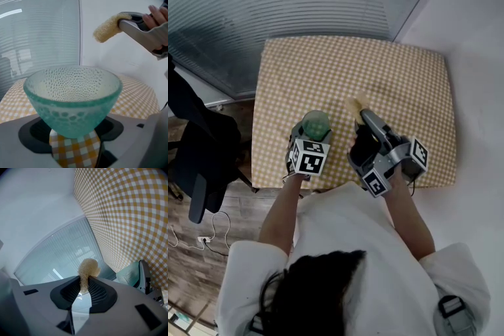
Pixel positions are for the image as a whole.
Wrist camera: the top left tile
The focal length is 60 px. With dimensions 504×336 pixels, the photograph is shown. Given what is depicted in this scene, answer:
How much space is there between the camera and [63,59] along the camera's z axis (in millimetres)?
422

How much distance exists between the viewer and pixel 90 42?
493mm

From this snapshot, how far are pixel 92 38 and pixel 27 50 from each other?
58.6cm

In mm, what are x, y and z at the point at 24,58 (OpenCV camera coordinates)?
(-389, -185, 225)

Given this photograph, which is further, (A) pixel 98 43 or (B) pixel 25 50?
(A) pixel 98 43

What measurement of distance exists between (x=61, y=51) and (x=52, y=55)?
84 millimetres

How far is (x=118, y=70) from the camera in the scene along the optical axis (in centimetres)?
50.6

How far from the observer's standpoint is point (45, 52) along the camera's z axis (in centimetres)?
30.8

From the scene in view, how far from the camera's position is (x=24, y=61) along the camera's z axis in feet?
0.764

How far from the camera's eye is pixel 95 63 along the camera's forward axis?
0.645 m

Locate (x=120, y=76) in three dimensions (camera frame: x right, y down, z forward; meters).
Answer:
(0.275, -0.055, 0.403)

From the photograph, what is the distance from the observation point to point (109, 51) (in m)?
0.513

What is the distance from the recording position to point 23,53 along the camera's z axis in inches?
8.11

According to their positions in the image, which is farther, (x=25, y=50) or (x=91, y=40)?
(x=91, y=40)

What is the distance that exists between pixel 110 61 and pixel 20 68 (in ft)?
2.593

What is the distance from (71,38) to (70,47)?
0.075 metres

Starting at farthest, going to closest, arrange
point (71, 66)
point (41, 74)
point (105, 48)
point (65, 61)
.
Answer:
1. point (105, 48)
2. point (65, 61)
3. point (71, 66)
4. point (41, 74)
